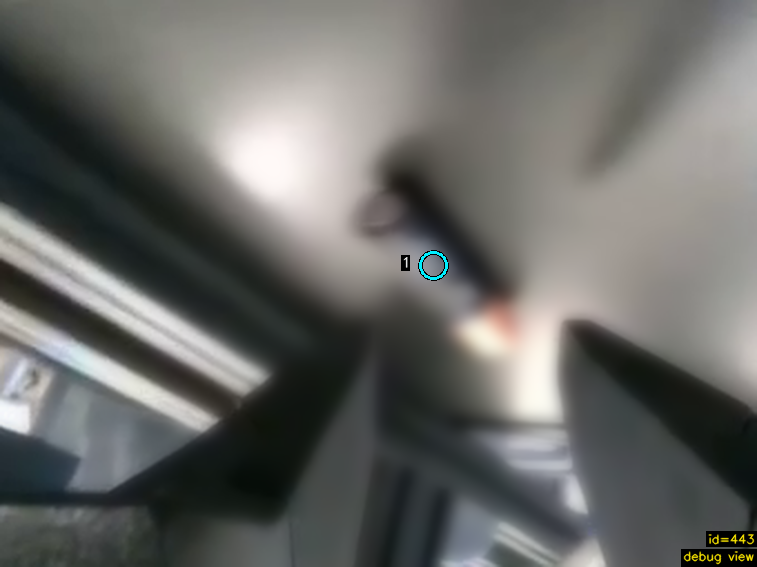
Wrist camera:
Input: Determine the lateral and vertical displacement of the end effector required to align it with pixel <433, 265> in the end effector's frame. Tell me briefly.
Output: 0.2 inches to the left and 0.3 inches up, roughly.
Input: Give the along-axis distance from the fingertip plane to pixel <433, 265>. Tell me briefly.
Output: Looks like 0.4 inches.
